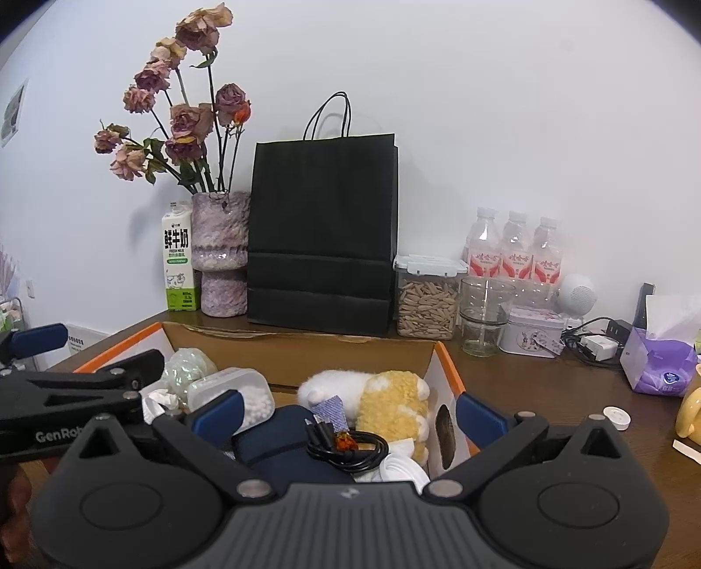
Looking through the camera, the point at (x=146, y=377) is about 15.4 cm away.
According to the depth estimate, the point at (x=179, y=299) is 63.5 cm from the camera.
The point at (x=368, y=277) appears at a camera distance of 51.8 cm.
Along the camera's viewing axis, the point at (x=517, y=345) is 47.4 cm out.
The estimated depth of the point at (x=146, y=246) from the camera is 74.0 cm.
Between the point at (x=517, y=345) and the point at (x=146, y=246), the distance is 89.1 cm.
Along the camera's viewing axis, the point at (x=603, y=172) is 46.4 cm out.
